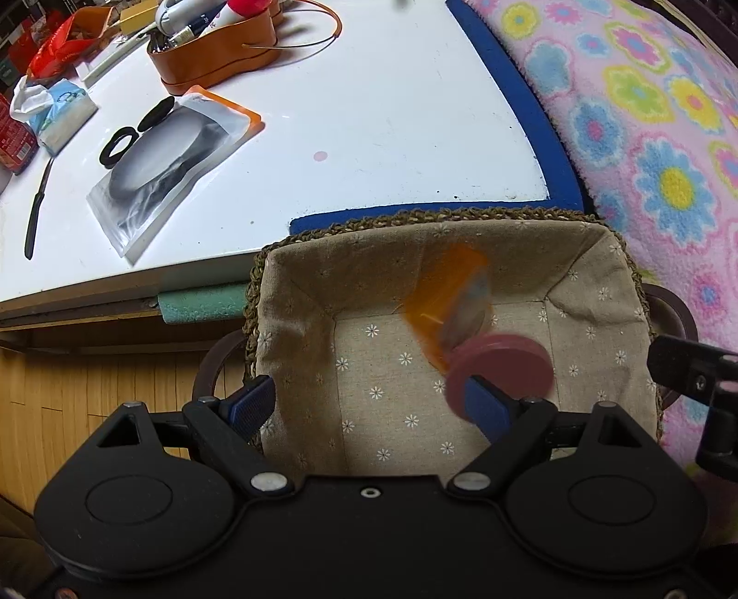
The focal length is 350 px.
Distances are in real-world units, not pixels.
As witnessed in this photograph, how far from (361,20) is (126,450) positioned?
1.417 ft

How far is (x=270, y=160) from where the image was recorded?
0.24m

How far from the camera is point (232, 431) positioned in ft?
0.25

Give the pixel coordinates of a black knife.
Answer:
(34, 216)

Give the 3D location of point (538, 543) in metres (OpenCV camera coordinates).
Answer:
(0.026, 0.038, 0.040)

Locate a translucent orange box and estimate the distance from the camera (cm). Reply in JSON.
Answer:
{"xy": [455, 281], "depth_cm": 20.8}

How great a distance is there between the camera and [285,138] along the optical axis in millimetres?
242

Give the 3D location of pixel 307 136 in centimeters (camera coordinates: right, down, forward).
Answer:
(-5.0, -12.7, 24.2)

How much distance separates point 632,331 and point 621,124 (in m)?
0.15

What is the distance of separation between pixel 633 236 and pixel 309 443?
24.5 centimetres

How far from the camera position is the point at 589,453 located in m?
0.06

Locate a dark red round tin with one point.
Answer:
(502,363)

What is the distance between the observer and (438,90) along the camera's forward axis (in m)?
0.26

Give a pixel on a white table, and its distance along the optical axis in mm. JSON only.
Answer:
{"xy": [369, 115], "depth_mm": 246}

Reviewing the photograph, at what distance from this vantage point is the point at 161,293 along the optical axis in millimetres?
251

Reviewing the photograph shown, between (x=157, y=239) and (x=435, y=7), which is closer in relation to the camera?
(x=157, y=239)

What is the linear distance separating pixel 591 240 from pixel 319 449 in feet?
0.70

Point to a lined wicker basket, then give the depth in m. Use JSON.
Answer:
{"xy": [415, 219], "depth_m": 0.179}

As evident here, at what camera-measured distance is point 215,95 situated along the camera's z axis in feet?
0.83

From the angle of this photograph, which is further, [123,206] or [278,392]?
[123,206]

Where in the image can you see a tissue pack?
(60, 115)

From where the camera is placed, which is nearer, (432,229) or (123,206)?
(432,229)

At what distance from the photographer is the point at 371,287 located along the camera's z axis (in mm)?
217
